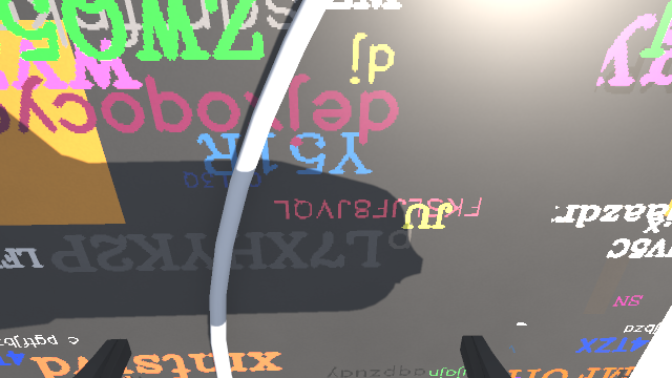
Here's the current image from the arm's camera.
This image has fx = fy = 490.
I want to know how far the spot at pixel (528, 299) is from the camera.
Approximately 0.159 m.
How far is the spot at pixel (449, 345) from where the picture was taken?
About 0.171 m from the camera.
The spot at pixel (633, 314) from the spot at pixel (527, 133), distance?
I'd say 0.087 m.
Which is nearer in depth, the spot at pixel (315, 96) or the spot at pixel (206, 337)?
The nearer one is the spot at pixel (315, 96).
